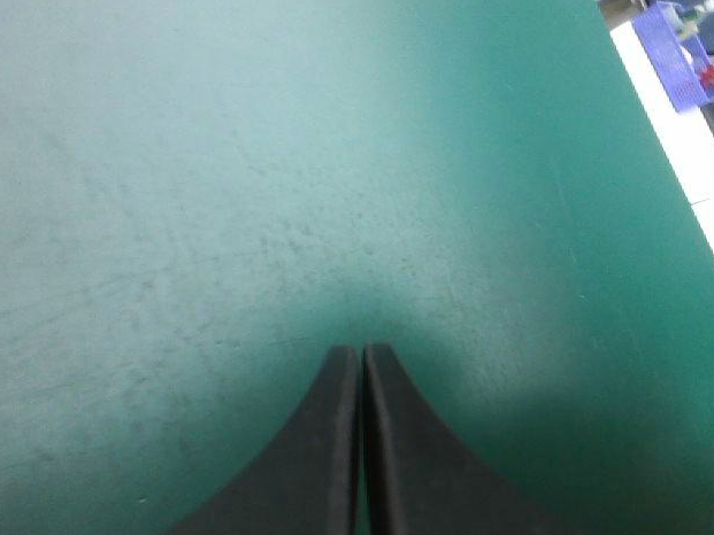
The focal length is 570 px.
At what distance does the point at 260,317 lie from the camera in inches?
12.39

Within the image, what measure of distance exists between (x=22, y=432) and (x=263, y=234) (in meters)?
0.153

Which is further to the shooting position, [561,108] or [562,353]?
[561,108]

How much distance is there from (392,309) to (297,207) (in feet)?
0.301

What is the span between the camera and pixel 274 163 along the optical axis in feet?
1.162

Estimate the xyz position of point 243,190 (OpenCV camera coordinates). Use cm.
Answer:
(-6.7, -4.6, 33.3)

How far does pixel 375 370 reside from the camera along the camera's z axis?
4.09 inches

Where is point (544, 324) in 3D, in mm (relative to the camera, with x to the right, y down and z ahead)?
(152, 46, 466)

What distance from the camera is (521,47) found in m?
0.614

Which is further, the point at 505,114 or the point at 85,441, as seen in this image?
the point at 505,114

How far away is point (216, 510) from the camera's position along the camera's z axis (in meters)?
0.066

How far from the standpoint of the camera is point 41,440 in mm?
236

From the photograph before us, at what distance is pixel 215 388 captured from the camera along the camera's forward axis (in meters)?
0.287

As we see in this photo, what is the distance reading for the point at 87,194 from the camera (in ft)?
0.909

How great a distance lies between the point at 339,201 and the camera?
377mm

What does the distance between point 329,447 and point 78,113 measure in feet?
0.881

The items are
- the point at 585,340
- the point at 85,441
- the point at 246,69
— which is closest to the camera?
the point at 85,441

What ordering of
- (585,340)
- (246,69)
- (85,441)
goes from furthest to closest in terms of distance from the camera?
1. (585,340)
2. (246,69)
3. (85,441)

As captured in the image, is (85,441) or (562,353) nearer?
(85,441)

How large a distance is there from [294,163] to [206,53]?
0.283 ft

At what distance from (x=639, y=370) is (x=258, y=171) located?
39.7 centimetres

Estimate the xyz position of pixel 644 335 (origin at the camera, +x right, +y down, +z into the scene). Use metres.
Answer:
(0.277, 0.065, 0.558)

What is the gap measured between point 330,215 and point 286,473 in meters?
0.301
